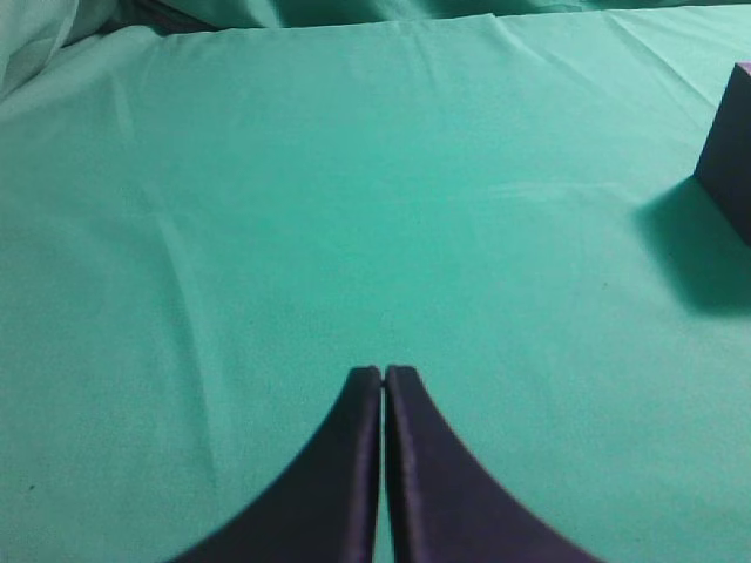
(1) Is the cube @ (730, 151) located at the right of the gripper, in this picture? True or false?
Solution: true
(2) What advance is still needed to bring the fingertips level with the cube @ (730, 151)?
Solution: about 255 millimeters
